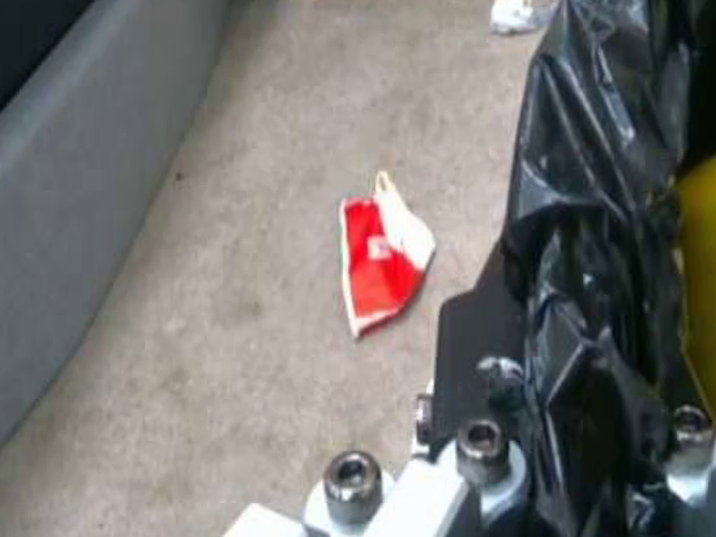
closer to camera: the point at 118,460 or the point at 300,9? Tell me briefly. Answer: That's the point at 118,460.
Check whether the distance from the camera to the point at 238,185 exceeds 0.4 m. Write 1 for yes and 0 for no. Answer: 1
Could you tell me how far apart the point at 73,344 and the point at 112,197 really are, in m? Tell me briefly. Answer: The distance is about 0.132 m.
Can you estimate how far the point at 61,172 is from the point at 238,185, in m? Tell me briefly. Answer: About 0.215 m, straight-line.
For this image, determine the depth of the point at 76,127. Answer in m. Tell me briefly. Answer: The depth is 0.714 m.
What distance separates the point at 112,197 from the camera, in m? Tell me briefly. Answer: It's roughly 0.776 m from the lens.
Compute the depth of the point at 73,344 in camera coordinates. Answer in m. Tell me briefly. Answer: Estimated at 0.727 m.
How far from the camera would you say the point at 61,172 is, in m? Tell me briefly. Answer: About 0.693 m from the camera.
